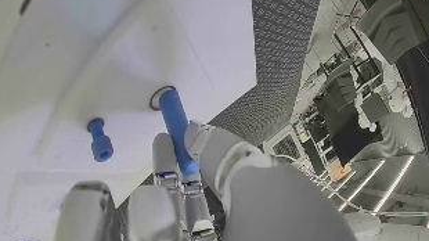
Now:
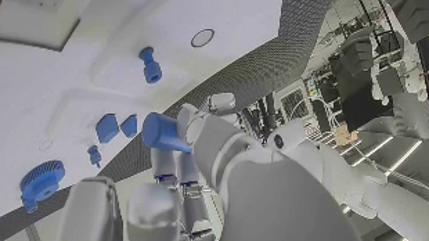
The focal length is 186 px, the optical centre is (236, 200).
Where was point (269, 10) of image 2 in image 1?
[240, 53]
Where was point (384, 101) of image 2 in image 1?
[371, 128]
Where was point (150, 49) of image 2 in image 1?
[98, 120]
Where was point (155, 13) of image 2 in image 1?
[94, 76]
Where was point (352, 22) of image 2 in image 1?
[331, 60]
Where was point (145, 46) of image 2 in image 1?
[93, 117]
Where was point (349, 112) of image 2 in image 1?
[340, 146]
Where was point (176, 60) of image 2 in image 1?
[138, 128]
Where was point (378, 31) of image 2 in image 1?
[357, 62]
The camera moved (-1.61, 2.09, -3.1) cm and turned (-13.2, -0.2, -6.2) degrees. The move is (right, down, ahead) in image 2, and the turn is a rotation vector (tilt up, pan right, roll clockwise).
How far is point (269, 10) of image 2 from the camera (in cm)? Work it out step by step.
In image 1: (240, 53)
Lens distortion: too large to triangulate
Estimated depth ≈ 14.4 cm
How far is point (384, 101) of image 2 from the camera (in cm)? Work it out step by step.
In image 1: (371, 128)
Lens distortion: too large to triangulate
Estimated depth ≈ 182.0 cm
